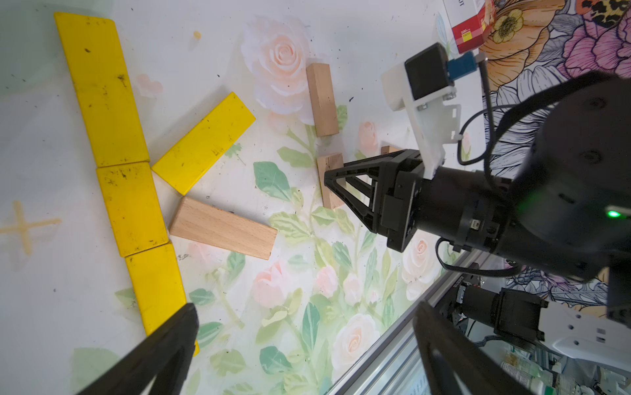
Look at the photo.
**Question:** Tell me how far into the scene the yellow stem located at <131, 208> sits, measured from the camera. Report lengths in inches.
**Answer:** ~6.1 in

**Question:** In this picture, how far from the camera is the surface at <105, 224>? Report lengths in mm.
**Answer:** ~159 mm

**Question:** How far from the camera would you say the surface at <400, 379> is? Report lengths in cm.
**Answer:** ~37.2 cm

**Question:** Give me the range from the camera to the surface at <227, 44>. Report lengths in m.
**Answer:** ~0.206 m

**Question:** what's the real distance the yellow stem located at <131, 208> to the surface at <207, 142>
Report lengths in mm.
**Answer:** ~70 mm

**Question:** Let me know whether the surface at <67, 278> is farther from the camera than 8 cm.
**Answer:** yes

